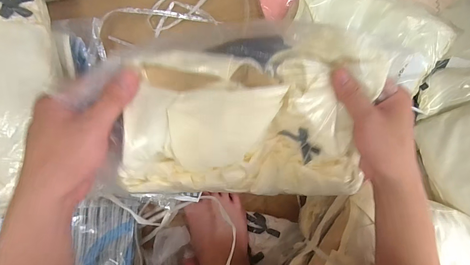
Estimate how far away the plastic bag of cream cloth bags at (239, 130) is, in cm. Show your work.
Endpoints: (123, 121), (351, 121)
Real size ≈ 24.1 cm
Size in the image = 351 - 123 = 228 px
Focal length ≈ 280 px
Distance = focal length · real size / size in the image = 280 · 24.1 / 228 = 29.6 cm
